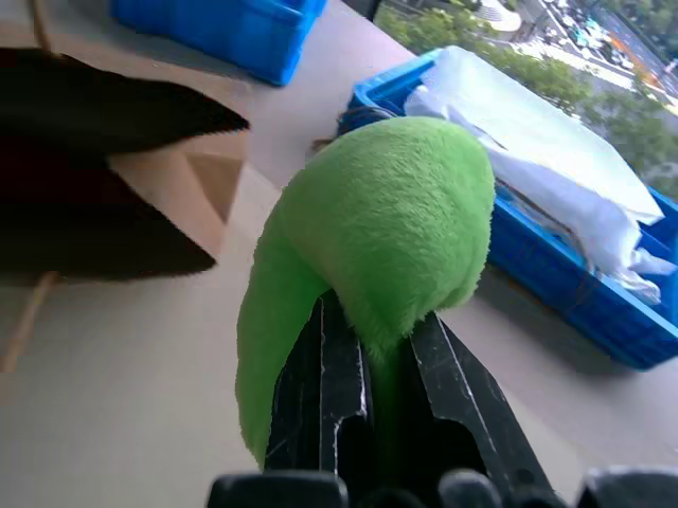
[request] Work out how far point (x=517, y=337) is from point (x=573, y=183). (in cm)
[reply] 14.2 centimetres.
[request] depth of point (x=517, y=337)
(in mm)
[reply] 349 millimetres.
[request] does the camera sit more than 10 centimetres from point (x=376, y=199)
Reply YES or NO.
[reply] NO.
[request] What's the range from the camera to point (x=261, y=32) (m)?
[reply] 0.420 metres.
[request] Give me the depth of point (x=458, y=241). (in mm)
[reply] 76 millimetres.
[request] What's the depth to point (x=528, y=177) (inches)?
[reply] 14.5 inches.
